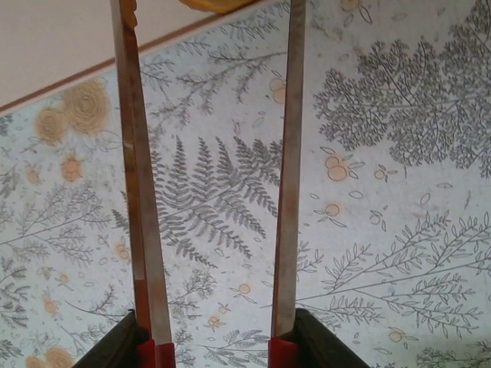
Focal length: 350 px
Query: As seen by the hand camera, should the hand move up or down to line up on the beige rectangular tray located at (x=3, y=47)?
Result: up
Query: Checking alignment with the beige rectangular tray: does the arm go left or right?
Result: left
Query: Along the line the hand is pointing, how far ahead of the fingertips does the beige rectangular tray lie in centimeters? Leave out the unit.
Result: 24.0
